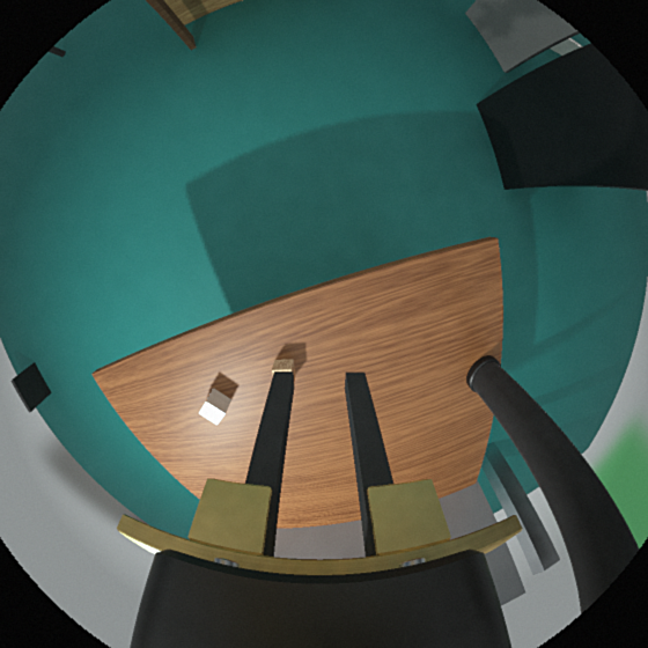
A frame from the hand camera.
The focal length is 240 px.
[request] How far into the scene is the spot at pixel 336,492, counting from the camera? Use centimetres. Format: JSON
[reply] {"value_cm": 62.0}
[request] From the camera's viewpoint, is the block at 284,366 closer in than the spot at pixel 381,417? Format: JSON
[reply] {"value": true}
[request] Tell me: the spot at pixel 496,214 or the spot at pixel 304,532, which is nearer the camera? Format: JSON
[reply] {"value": "spot at pixel 304,532"}
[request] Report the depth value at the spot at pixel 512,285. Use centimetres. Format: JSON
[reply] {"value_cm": 106.0}
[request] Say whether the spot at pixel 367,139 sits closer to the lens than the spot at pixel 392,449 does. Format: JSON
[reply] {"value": false}
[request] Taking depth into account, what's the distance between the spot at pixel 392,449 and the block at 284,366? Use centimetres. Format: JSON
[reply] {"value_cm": 37.2}
